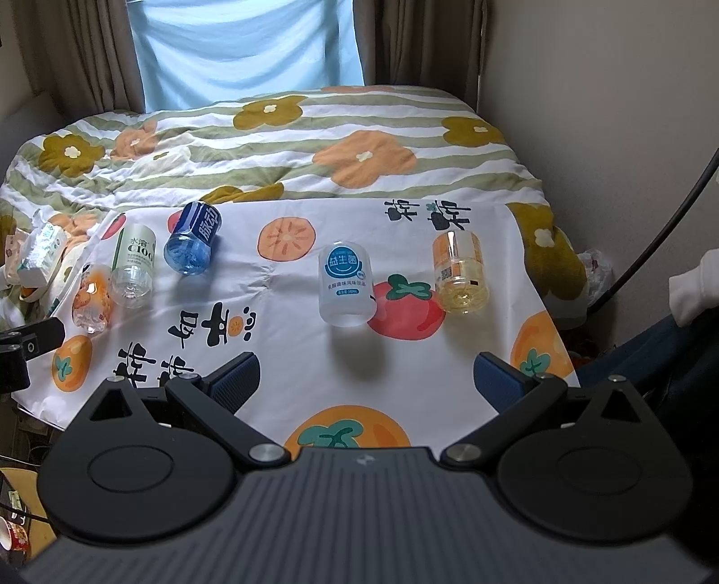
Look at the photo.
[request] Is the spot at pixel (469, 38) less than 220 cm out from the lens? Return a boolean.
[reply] true
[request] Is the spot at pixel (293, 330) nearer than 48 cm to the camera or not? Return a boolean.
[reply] true
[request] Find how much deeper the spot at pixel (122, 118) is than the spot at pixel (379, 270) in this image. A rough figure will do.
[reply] 73 cm
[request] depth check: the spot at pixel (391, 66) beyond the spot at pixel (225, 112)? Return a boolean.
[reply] true
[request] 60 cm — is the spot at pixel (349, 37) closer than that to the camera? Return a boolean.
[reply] false
